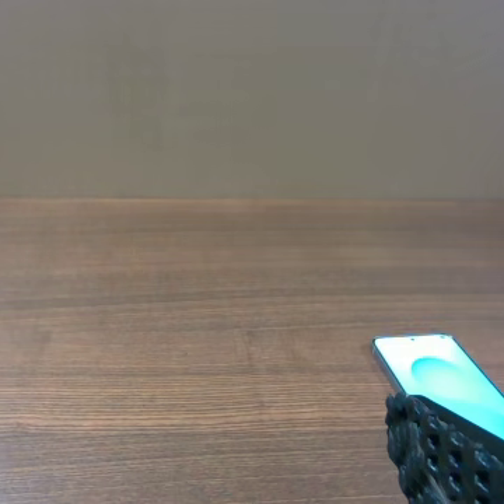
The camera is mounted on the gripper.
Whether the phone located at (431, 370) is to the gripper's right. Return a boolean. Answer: true
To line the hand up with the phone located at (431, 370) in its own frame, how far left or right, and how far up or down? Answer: Move the gripper 184mm to the right and 156mm down.
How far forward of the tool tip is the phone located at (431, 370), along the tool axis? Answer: About 196mm along the axis.
